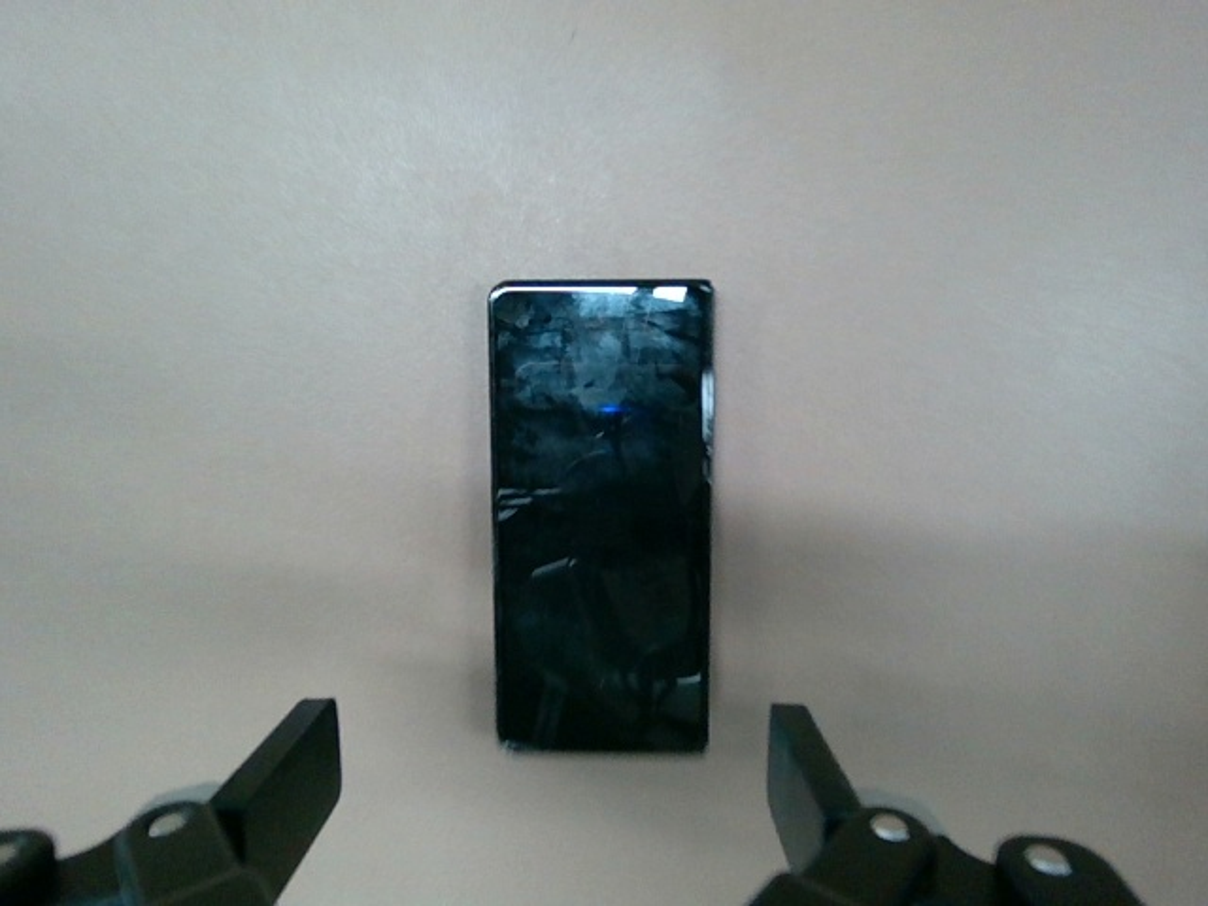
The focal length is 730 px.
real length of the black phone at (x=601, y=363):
15.0 cm
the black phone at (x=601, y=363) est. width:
6.8 cm
